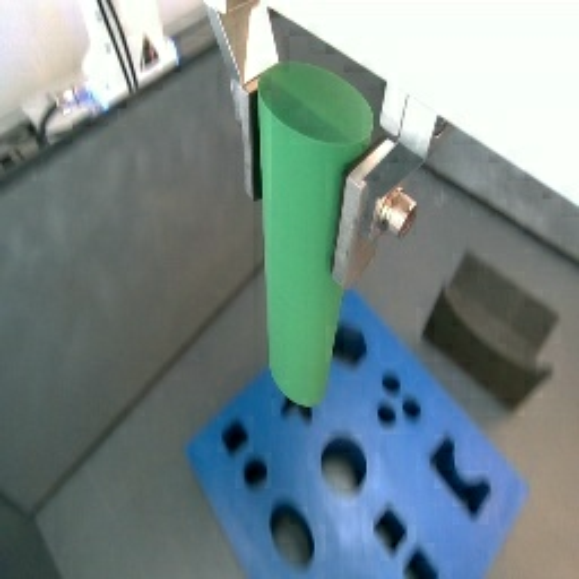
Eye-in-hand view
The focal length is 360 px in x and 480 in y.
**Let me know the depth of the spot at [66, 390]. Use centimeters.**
The spot at [66, 390] sits about 37.0 cm away.

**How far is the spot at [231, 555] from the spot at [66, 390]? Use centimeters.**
Around 21.4 cm, point to point.

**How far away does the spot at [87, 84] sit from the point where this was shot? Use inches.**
Estimated at 24.1 in.

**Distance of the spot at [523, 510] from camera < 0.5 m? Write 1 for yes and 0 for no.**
1

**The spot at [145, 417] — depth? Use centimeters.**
40.4 cm, roughly.

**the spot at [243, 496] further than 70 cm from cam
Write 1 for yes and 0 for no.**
0

